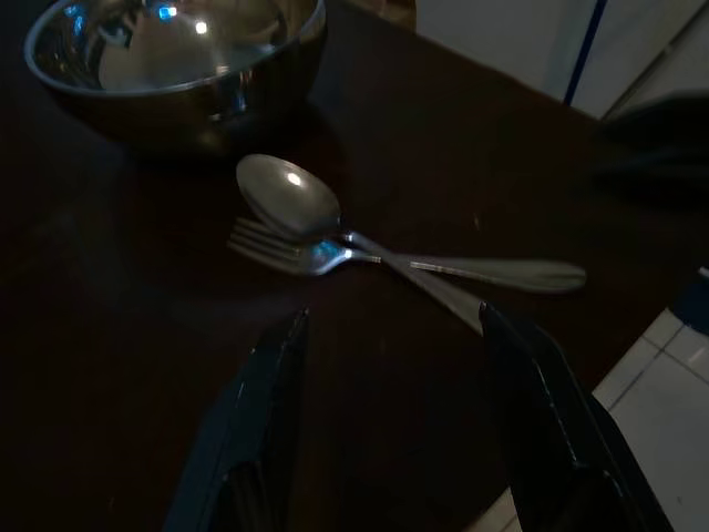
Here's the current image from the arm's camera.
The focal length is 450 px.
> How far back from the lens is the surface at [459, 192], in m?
about 0.250 m
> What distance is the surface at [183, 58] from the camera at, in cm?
about 29.2 cm
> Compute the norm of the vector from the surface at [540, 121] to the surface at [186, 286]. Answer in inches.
about 9.0 in
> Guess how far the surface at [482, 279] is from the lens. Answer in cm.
about 21.5 cm
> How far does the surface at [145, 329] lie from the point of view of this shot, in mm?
about 212 mm
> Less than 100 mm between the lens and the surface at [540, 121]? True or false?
false
